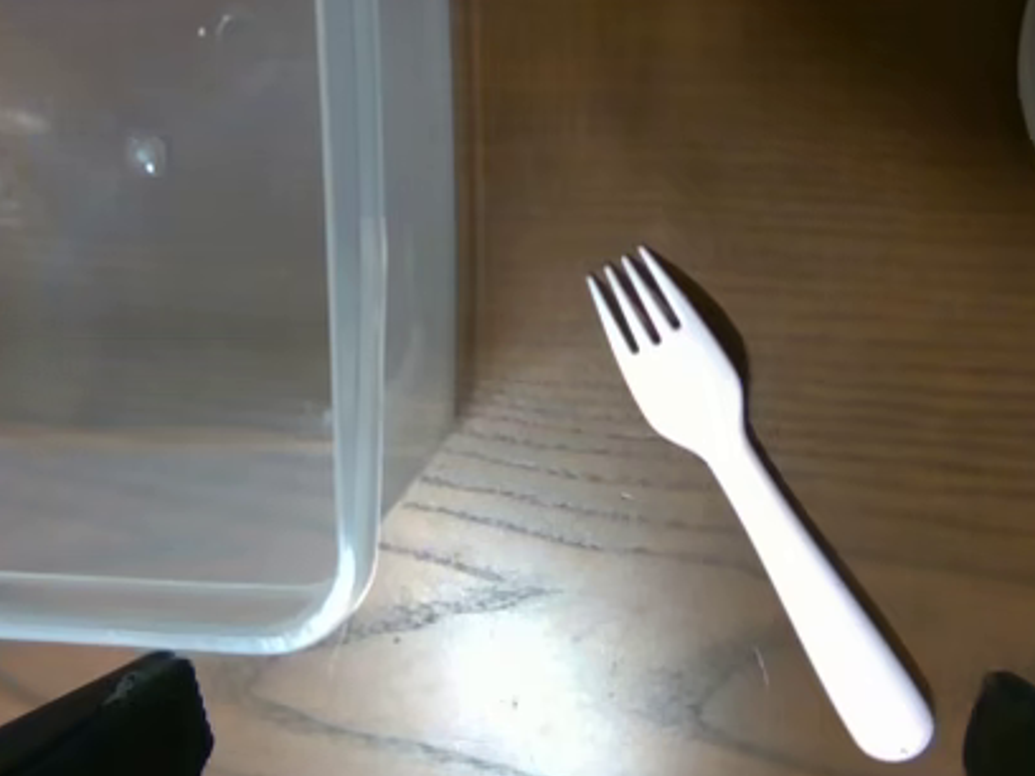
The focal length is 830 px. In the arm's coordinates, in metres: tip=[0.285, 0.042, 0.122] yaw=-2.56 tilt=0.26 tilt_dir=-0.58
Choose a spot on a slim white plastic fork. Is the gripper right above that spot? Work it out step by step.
Slim white plastic fork: pixel (678, 371)
Where the gripper would land: (628, 464)
Gap right in the image ≈ 0.013 m
Gap up in the image ≈ 0.026 m
Image right, in the arm's axes = (cos(yaw), sin(yaw)) = (cos(-2.56), sin(-2.56)) = (-0.836, -0.549)
Image up, in the arm's axes = (-sin(yaw), cos(yaw)) = (0.549, -0.836)
Move = gap right × image right + gap up × image up = 0.013 × (-0.836, -0.549) + 0.026 × (0.549, -0.836) = (0.003, -0.029) m
Goal = tip + move = (0.285, 0.042) + (0.003, -0.029) = (0.288, 0.013) m
Distance to move = √(0.003² + (-0.029)²) = 0.029 m
Lined up (within 0.02 m)? 0.029 ≥ 0.02, so no
